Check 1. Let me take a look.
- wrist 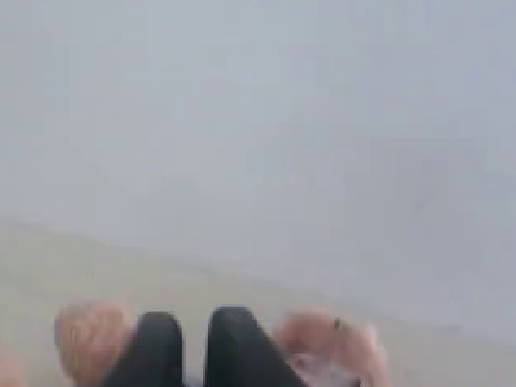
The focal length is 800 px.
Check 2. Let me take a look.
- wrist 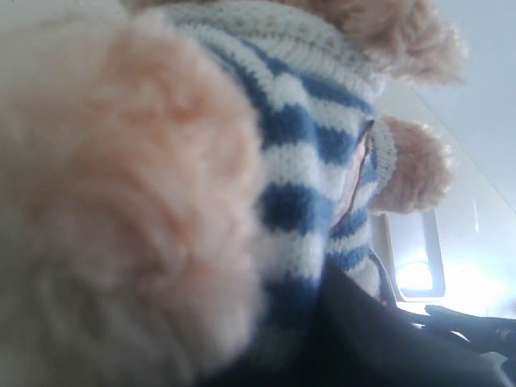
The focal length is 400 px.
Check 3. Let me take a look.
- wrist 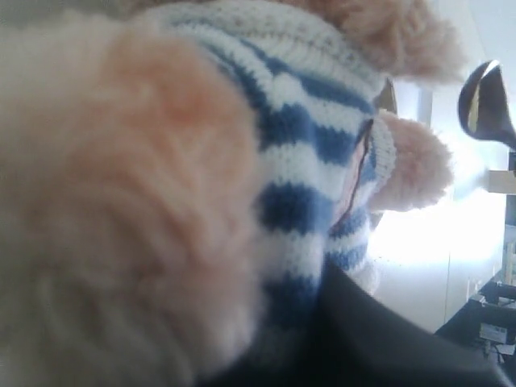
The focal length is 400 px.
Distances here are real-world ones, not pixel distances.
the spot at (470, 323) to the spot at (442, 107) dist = 71.2 centimetres
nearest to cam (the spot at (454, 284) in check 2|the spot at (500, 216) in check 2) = the spot at (454, 284) in check 2
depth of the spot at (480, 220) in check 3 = 119.6 centimetres
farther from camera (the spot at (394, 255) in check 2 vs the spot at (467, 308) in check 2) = the spot at (467, 308) in check 2
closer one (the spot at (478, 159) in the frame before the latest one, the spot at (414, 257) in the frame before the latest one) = the spot at (414, 257) in the frame before the latest one
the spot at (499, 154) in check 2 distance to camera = 102.6 centimetres
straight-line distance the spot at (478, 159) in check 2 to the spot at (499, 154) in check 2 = 4.9 centimetres
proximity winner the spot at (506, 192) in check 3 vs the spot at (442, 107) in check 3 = the spot at (442, 107) in check 3
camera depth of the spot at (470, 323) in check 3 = 112.6 centimetres
